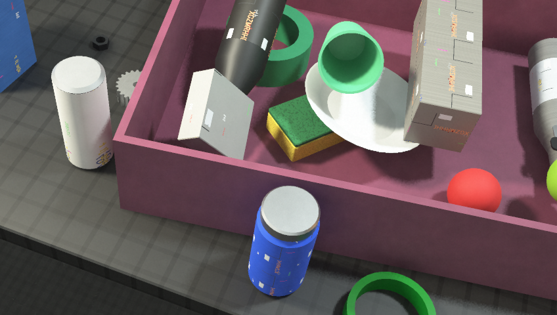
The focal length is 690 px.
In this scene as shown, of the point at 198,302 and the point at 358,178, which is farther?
the point at 358,178

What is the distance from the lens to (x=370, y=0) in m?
0.967

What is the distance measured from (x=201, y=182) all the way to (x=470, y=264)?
29.6 cm

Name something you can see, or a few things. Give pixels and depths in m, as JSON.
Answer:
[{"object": "plate", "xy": [364, 111], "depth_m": 0.837}, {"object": "nut", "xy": [100, 40], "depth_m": 0.911}, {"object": "box", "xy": [216, 116], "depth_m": 0.720}, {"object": "can", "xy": [83, 111], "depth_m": 0.705}]

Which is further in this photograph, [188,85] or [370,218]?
[188,85]

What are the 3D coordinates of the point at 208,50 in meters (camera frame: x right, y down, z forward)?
(-0.094, -0.144, 0.925)

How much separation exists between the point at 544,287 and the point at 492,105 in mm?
281

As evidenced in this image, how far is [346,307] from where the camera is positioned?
69.4 centimetres

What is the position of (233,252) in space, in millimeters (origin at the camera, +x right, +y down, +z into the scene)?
(-49, 102, 743)

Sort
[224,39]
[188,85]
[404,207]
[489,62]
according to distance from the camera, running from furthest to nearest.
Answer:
[489,62]
[188,85]
[224,39]
[404,207]

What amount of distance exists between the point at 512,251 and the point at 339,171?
22.1 centimetres

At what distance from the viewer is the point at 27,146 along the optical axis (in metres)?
0.796

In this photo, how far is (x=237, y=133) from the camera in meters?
0.748

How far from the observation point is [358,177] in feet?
2.697

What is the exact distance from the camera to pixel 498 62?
0.979 metres

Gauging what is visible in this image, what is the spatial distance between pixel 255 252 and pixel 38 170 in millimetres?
280

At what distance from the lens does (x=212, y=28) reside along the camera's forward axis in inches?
37.48

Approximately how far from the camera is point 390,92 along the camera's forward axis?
86.8 centimetres
